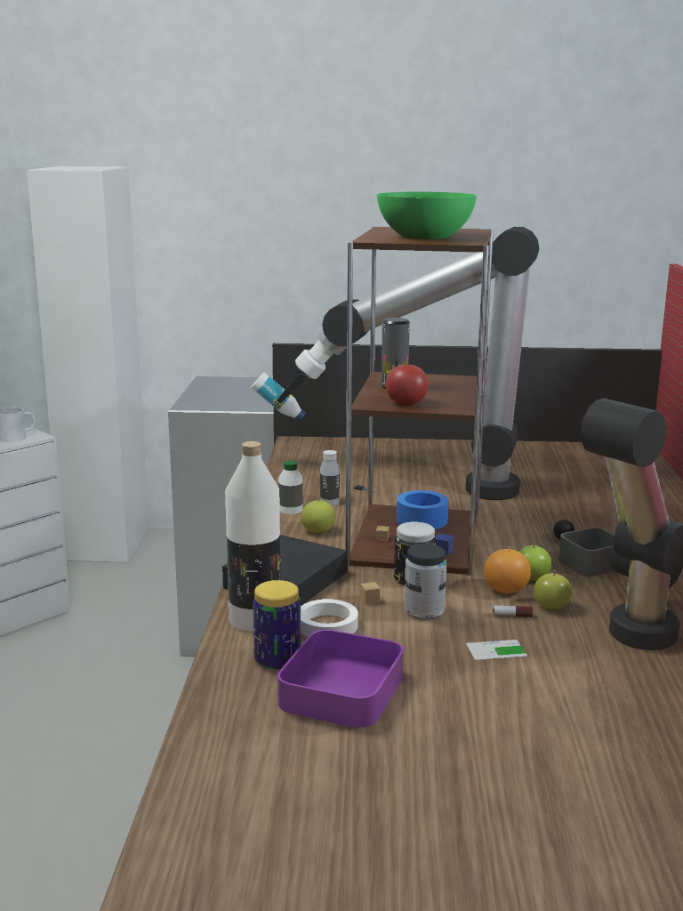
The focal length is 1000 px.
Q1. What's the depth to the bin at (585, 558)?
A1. approximately 186 cm

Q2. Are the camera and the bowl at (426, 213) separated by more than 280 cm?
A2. no

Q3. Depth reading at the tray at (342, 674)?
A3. approximately 152 cm

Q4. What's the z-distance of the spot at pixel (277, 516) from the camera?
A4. approximately 162 cm

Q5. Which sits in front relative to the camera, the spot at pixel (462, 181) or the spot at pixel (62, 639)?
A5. the spot at pixel (62, 639)

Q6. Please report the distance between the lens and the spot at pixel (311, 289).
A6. approximately 401 cm

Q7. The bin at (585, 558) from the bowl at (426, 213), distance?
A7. approximately 70 cm

